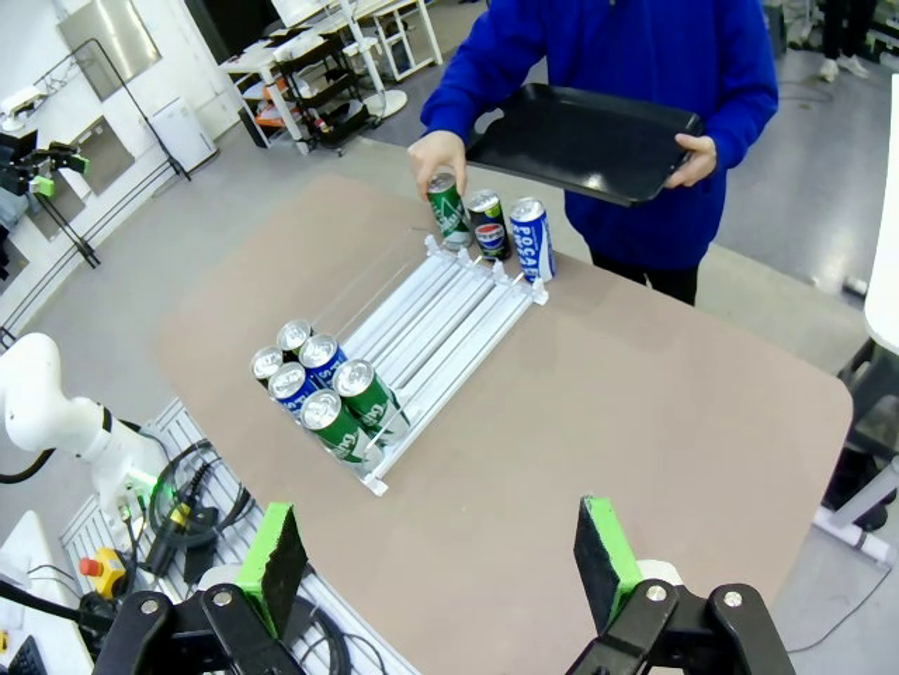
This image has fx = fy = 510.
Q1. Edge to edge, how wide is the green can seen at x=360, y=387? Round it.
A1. 5 cm

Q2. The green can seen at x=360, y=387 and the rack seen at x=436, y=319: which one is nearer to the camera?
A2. The green can

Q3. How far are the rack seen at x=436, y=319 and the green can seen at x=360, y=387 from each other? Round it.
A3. 25 cm

